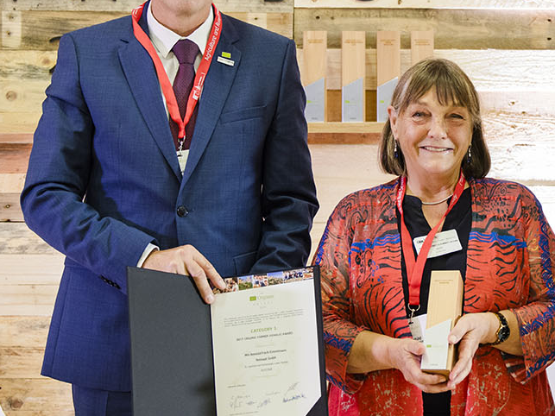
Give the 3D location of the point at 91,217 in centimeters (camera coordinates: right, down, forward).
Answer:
(-36, 2, 192)

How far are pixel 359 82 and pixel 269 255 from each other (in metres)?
1.43

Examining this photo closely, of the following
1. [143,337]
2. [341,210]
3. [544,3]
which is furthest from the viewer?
[544,3]

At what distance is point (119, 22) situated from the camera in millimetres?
2092

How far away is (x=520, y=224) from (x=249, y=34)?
713 millimetres

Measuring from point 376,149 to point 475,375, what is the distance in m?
1.62

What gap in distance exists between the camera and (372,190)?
7.00ft

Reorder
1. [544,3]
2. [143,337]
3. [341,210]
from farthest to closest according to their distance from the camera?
[544,3], [341,210], [143,337]

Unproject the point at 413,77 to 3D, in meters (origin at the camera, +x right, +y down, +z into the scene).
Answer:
(0.29, -0.28, 2.05)

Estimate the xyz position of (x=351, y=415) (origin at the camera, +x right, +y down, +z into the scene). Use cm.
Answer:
(15, 42, 200)

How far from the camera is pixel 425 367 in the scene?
177cm

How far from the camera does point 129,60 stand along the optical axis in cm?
202

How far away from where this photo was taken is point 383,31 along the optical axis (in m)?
3.32

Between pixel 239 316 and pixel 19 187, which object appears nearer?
pixel 239 316

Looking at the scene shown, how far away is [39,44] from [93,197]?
65.2 inches

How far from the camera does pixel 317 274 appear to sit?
6.01ft

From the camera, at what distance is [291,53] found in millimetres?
2121

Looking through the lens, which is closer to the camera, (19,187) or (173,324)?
(173,324)

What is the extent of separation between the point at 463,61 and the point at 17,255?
1.73 meters

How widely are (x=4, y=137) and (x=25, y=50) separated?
0.32m

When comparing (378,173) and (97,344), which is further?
(378,173)

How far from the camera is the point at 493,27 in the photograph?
3388 mm

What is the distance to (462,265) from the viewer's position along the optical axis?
6.50 feet
